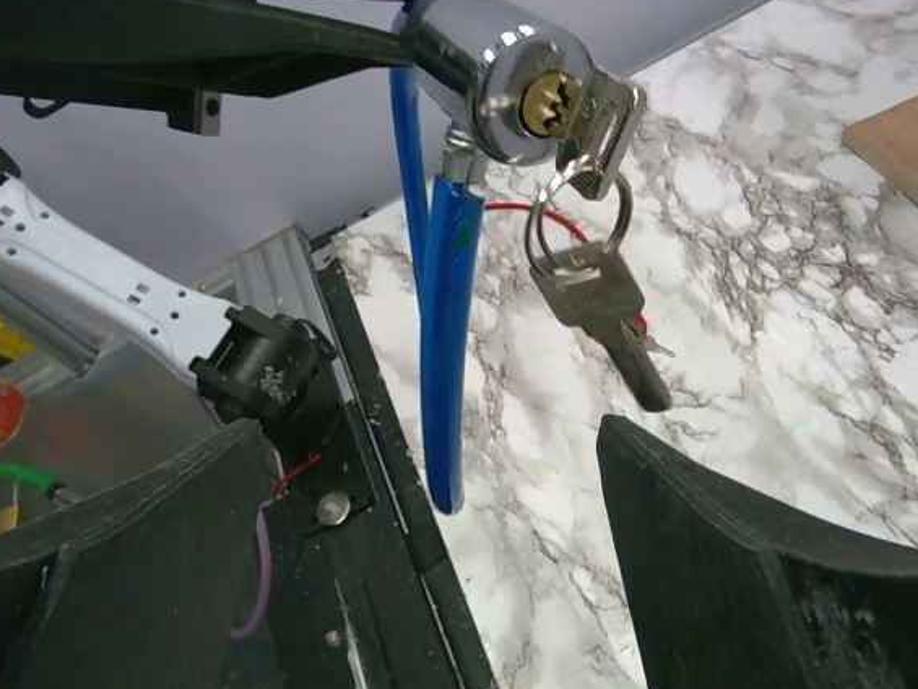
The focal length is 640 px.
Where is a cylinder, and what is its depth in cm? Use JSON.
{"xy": [478, 47], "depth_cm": 10.8}
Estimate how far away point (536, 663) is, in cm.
42.2
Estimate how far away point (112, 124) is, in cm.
61.6
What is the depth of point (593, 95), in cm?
10.3
